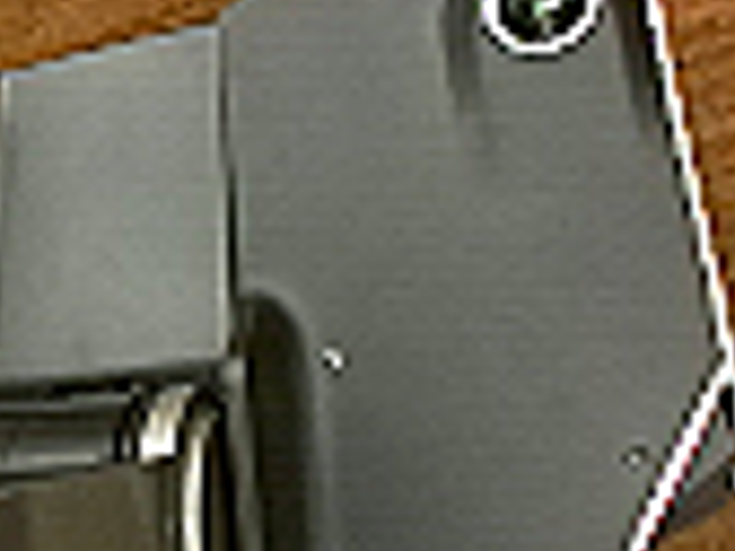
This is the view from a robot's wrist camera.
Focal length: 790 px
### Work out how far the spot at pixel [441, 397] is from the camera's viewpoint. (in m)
Around 0.415 metres.

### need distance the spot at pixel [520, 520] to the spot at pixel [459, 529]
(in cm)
3.0 centimetres

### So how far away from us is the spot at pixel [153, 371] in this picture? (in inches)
Depth: 17.9 inches.

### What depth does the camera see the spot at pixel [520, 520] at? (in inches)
Estimated at 15.9 inches.

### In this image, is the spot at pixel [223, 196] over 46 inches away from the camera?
No.

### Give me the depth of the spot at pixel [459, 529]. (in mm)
The depth is 403 millimetres.

